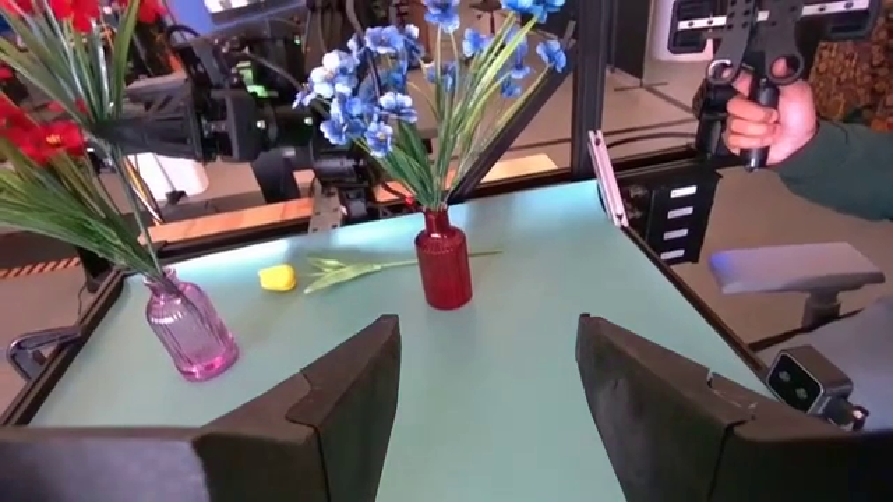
depth reading for the red vase near (x=441, y=244):
0.500 metres
the red vase near (x=441, y=244) est. width:
0.057 metres
the pink vase near (x=187, y=325) estimated length:
0.119 metres
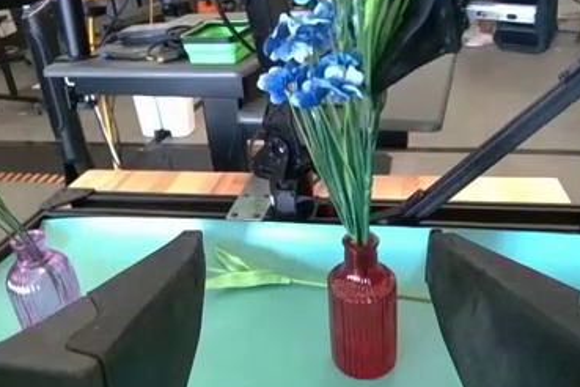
depth reading for the red vase:
0.419 metres
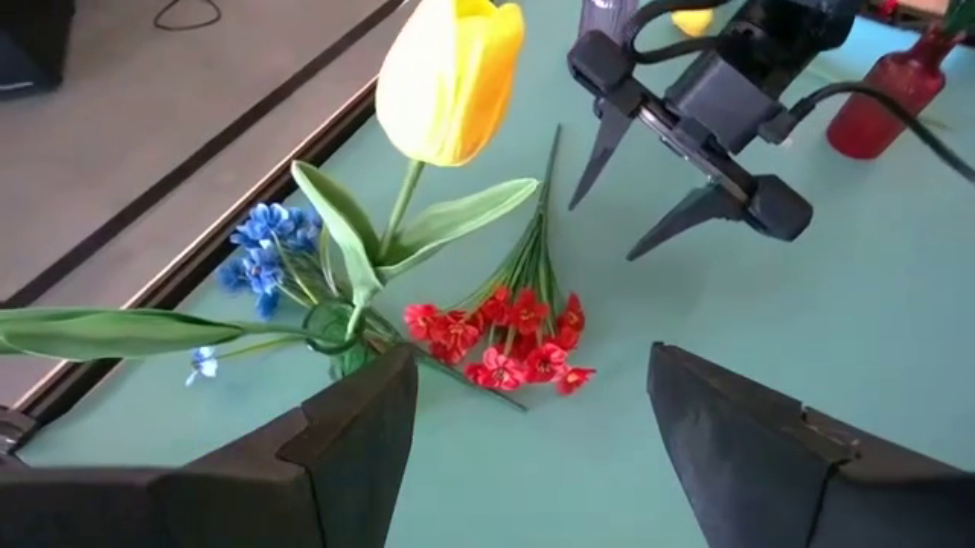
depth reading for the yellow tulip near (x=451, y=58):
0.119 metres
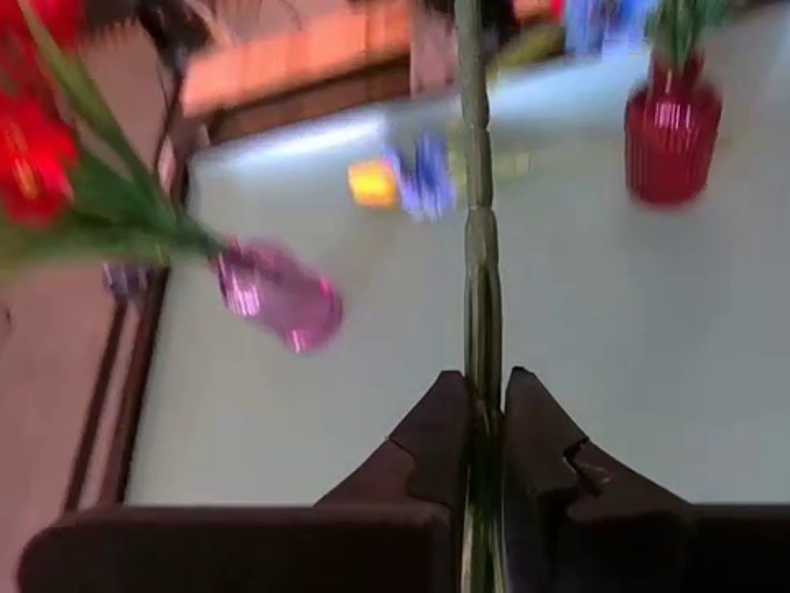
depth reading for the red vase near (x=675, y=104):
0.327 metres
